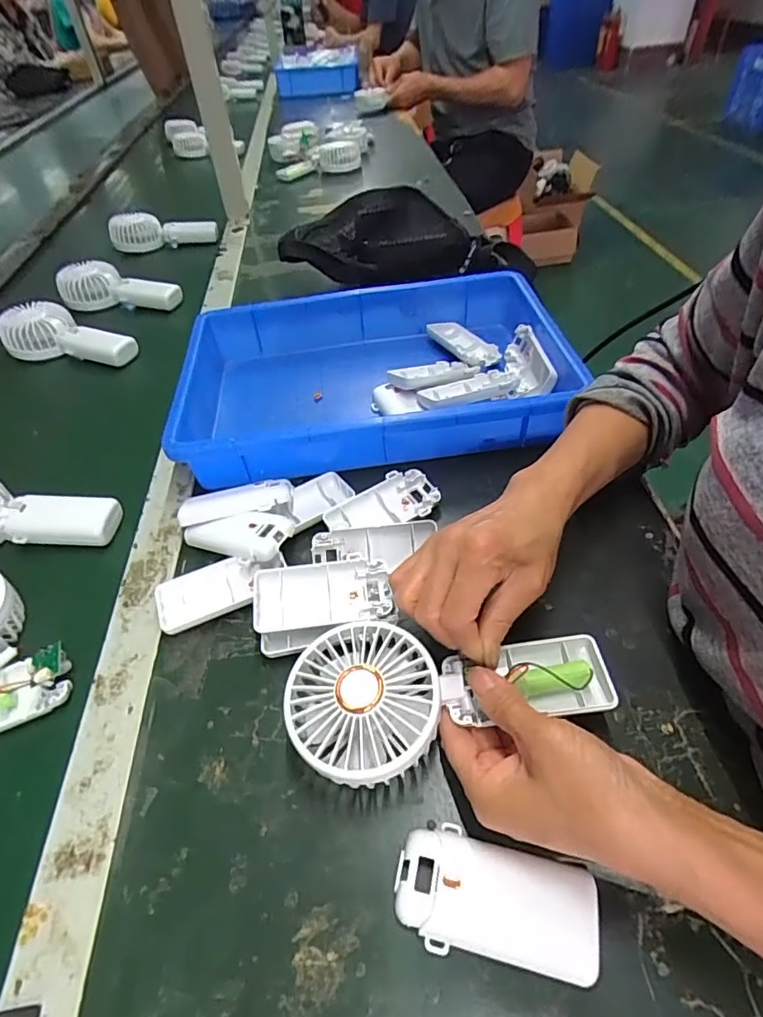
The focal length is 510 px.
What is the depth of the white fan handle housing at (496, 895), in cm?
24.5
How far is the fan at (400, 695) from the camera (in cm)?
29.6
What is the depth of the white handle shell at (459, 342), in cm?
56.5
